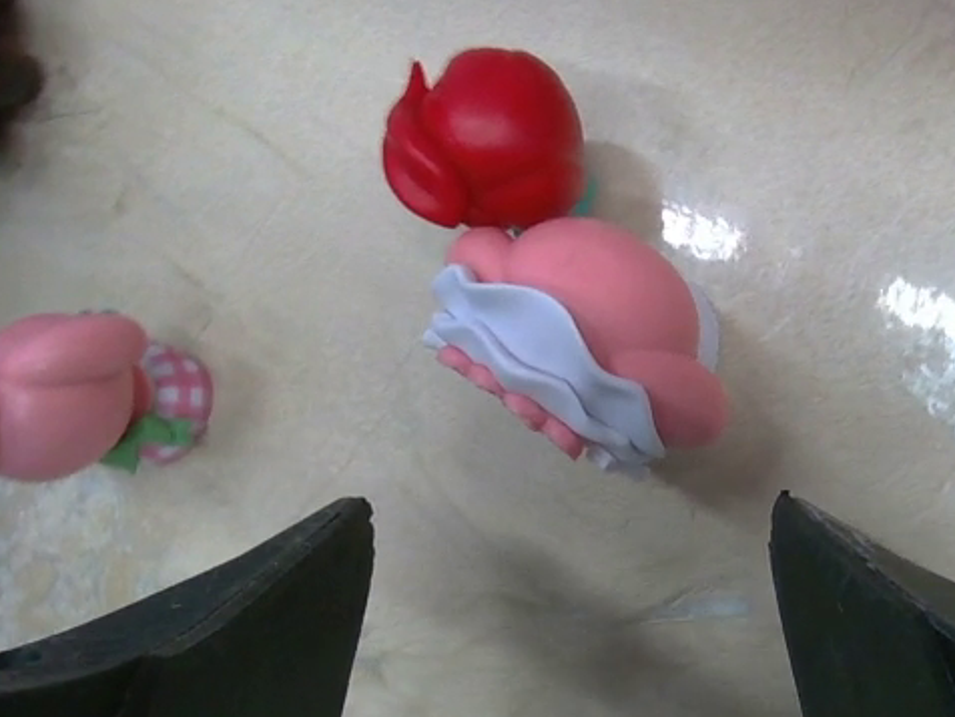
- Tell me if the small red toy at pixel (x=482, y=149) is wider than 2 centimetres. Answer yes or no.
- yes
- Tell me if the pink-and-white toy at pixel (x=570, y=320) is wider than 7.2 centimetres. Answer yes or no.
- no
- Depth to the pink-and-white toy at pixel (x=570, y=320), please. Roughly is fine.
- 12 centimetres
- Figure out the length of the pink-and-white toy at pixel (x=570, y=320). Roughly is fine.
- 6 centimetres
